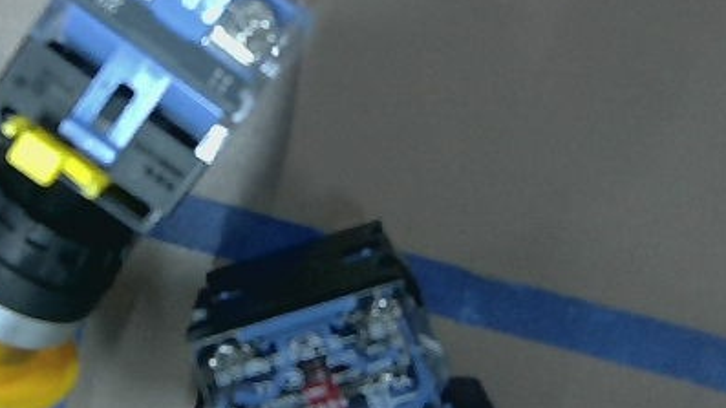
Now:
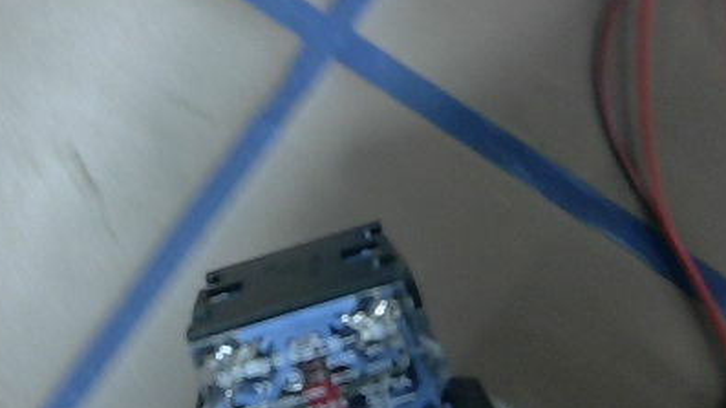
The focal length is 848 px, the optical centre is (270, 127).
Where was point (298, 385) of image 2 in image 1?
moved
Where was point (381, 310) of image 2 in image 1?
moved
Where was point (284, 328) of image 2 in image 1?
moved
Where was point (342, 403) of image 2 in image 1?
moved
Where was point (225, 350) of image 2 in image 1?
moved
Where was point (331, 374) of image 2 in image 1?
moved
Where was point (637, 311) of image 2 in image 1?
out of view
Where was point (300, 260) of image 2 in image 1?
moved
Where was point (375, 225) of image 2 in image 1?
moved
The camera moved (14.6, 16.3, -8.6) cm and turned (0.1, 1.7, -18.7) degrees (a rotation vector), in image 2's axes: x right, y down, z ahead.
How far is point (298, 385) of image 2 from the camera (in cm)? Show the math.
Match in image 1: it moved, so can't triangulate
Depth ≈ 13.2 cm
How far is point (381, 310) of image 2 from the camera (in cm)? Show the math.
Match in image 1: it moved, so can't triangulate
Depth ≈ 13.5 cm
